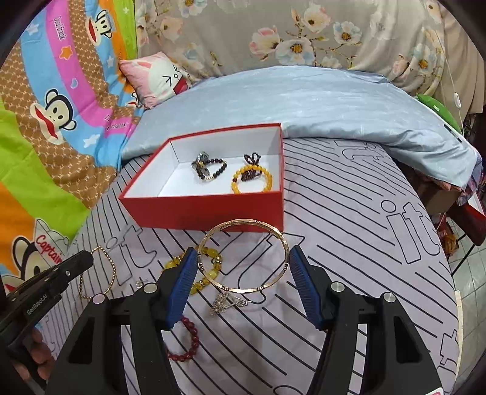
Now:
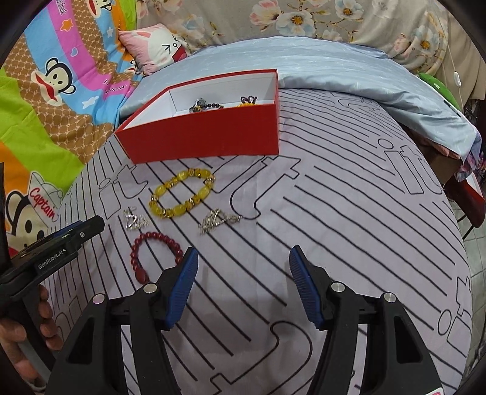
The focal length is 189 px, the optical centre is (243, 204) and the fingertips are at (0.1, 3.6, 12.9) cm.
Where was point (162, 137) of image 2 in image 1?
[167, 211]
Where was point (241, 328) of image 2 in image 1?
[247, 389]
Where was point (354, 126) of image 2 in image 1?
[358, 187]
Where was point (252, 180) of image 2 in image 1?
[258, 262]
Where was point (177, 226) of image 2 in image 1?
[190, 305]
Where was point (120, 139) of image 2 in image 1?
[124, 205]
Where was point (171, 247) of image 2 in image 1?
[186, 325]
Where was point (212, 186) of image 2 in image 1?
[220, 267]
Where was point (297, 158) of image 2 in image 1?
[301, 236]
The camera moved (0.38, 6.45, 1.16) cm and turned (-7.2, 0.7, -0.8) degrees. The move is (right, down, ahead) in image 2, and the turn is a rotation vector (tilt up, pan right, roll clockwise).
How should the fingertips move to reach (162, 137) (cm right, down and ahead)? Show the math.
Same point in image 1: (167, 211)
Lens distortion: too large to triangulate
Depth by eye ≈ 21.4 cm
Right of the camera ≈ -10.4 cm
Down from the camera ≈ -8.5 cm
Offset = (right, down, depth) - fingertips = (-10.4, -8.5, 21.4) - (0.1, 3.6, 12.9) = (-10.5, -12.1, 8.5) cm
Is that point where the fingertips would close? no
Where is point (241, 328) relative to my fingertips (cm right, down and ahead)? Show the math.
Same point in image 1: (247, 389)
Lens distortion: too large to triangulate
Depth by eye ≈ 11.6 cm
Right of the camera ≈ -0.2 cm
Down from the camera ≈ 9.1 cm
Offset = (right, down, depth) - fingertips = (-0.2, 9.1, 11.6) - (0.1, 3.6, 12.9) = (-0.3, 5.5, -1.3) cm
Is that point where the fingertips would close? no
